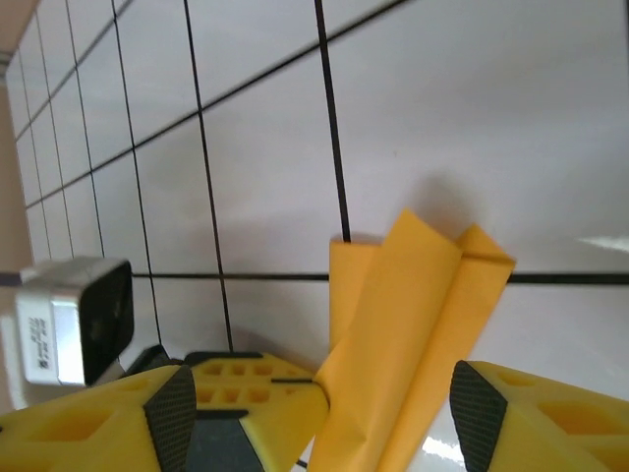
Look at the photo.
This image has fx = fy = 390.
Need to know how much deeper pixel [237, 340] is than pixel [427, 118]. Report lengths in cm.
Answer: About 9.6 centimetres
Need to know how much deeper pixel [207, 176] is than pixel [611, 321]. Report lengths in cm.
Answer: About 12.8 centimetres
Need to know how much deeper pixel [152, 296] is than pixel [520, 71]. Report lengths in cm.
Answer: About 19.1 centimetres
Estimate depth: pixel [232, 226]. Report lengths in cm.
Answer: About 22.2 centimetres
Give me the direct distance from pixel [237, 340] to pixel [152, 296]. Report lengths in cm.
Answer: About 11.1 centimetres
